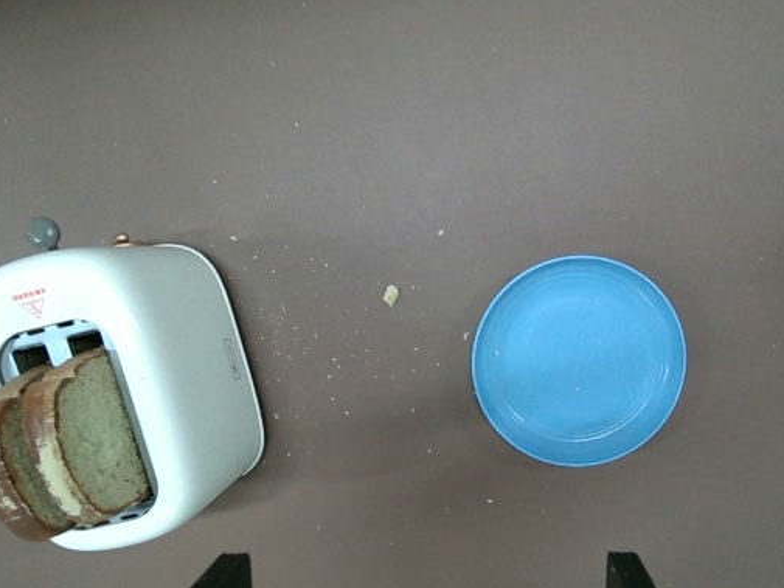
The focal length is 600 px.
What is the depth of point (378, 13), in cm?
53.5
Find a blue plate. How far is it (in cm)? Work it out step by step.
Position in the image: (579, 340)
Opposite edges: (472, 361), (685, 361)
Apparent span = 685 - 472 = 213 px
True span ≈ 19.8 cm
Distance = focal length × true span / apparent span = 600 × 19.8 / 213 = 55.8 cm
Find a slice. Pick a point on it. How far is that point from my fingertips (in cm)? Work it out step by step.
Where the fingertips would meet: at (431, 565), depth ≈ 16.4 cm
Slice: at (76, 421), depth ≈ 38.1 cm
Ahead = object depth - fingertip depth = 38.1 - 16.4 = 21.7 cm
Right of the fingertips ≈ -24.0 cm
Down from the fingertips ≈ -0.9 cm
Straight-line distance = √(ahead² + right² + down²) = √(21.7² + (-24.0)² + (-0.9)²) = 32.4 cm
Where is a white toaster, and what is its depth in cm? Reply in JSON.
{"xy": [151, 301], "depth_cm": 43.7}
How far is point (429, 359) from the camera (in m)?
0.581
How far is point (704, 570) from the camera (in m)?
0.608
